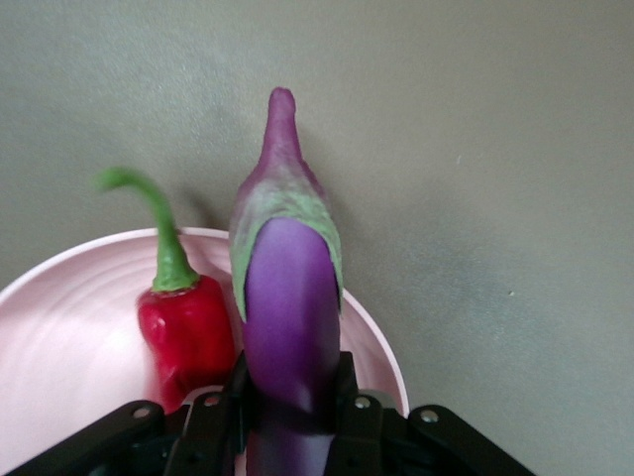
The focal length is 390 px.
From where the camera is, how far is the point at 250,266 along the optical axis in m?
0.117

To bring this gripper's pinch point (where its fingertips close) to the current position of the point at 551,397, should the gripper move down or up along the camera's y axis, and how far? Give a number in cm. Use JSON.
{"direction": "down", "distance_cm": 2.3}

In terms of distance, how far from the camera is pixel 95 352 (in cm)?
17.2

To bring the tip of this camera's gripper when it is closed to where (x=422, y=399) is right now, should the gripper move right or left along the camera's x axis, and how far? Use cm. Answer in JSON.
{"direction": "right", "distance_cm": 6.4}

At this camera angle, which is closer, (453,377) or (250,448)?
(250,448)

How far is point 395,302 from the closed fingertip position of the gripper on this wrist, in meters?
0.063

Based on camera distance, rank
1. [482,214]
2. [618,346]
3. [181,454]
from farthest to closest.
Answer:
[618,346]
[482,214]
[181,454]

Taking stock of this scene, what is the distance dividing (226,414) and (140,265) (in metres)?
0.080

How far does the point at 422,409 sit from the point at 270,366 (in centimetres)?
4.7

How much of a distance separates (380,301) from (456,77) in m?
0.111

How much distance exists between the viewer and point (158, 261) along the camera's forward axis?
0.146 metres

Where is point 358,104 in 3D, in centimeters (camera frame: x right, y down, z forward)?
(1.7, -6.2, 17.2)

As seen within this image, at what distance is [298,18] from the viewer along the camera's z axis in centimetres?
16.3

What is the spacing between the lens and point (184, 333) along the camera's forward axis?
5.86 inches

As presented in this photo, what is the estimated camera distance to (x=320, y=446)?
4.99 inches

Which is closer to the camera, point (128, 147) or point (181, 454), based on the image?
point (181, 454)

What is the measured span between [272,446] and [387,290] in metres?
0.091

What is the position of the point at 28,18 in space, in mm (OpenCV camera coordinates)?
(-116, -89, 152)

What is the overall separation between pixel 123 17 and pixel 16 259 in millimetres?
114

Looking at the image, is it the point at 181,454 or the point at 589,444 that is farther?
the point at 589,444

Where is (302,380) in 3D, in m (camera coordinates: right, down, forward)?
(-0.006, 0.044, 0.121)

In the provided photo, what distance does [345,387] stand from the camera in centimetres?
12.9

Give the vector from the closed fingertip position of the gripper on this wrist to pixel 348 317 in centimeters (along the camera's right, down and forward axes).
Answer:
(2.3, -2.9, 0.6)

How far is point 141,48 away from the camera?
6.24 inches

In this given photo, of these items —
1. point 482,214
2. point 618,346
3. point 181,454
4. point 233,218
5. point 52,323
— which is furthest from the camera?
point 618,346

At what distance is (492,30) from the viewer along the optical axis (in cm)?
17.3

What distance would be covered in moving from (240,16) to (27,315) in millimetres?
153
